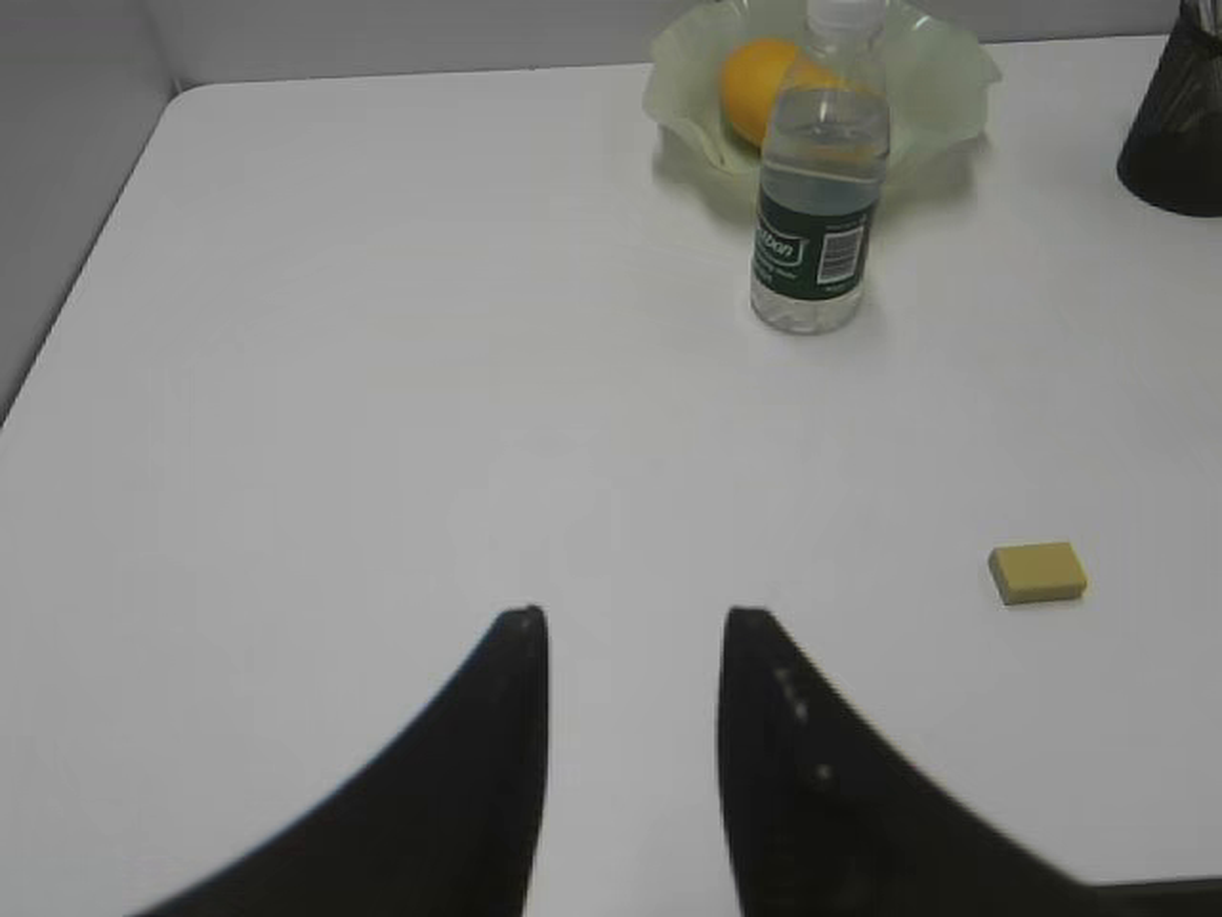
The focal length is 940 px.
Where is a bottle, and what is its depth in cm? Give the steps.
Position in the image: (825, 151)
Opposite edges: (763, 159), (885, 171)
Span in pixels = sqrt((885 - 763)**2 + (171 - 159)**2) = 123 px
Real span ~ 5.6 cm
Depth = focal length * real span / span in pixels = 940 * 5.6 / 123 = 42.8 cm
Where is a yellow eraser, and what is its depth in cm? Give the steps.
Position in the image: (1028, 572)
Opposite edges: (996, 576), (1082, 569)
Span in pixels = sqrt((1082 - 996)**2 + (576 - 569)**2) = 86 px
Real span ~ 3.4 cm
Depth = focal length * real span / span in pixels = 940 * 3.4 / 86 = 37.2 cm
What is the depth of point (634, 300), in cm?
51.8
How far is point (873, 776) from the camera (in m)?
0.08
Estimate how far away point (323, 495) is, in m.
0.44
